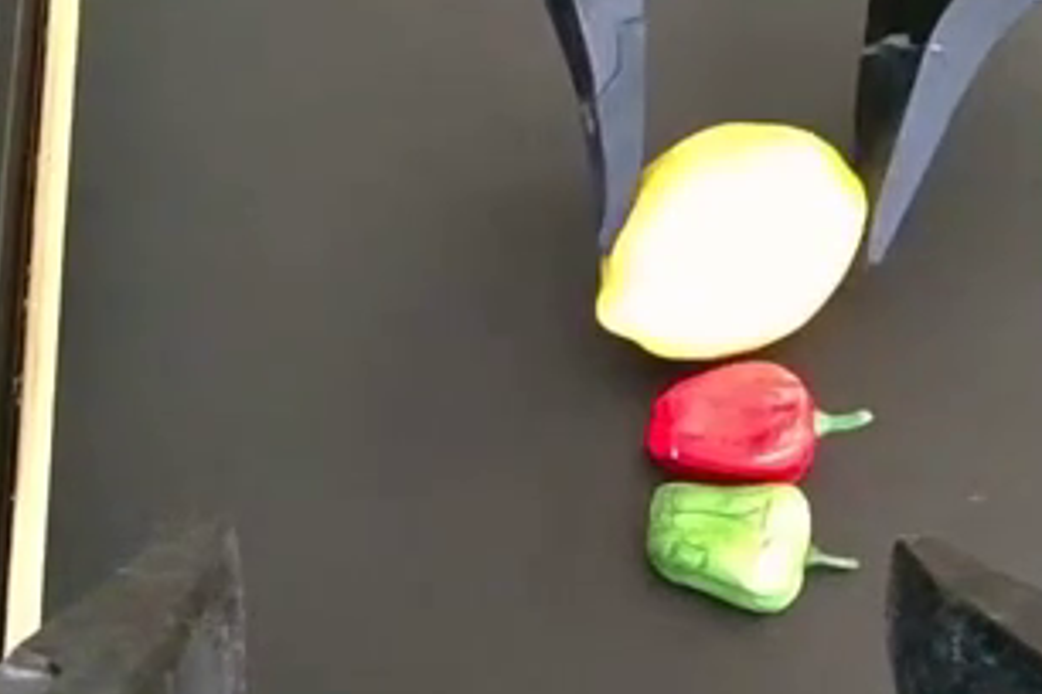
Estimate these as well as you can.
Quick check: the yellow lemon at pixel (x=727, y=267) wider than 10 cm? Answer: nope
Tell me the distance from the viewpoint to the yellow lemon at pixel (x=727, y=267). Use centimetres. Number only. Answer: 25.4
